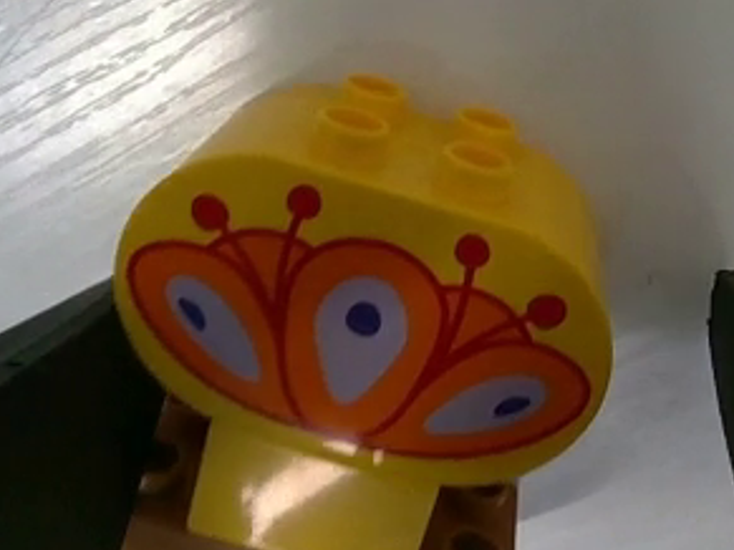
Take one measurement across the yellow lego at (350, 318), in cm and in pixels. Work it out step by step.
True span ≈ 5.0 cm
Endpoints: (205, 147), (491, 484)
Apparent span = √((491 - 205)² + (484 - 147)²) = 442 px
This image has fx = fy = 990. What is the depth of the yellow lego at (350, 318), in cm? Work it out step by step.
Distance = focal length · true span / apparent span = 990 · 5.0 / 442 = 11.2 cm
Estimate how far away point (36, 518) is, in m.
0.106
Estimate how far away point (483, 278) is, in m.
0.105
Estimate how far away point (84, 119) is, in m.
0.150
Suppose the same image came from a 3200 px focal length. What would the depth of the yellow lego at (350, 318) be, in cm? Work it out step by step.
Distance = focal length · true span / apparent span = 3200 · 5.0 / 442 = 36.2 cm
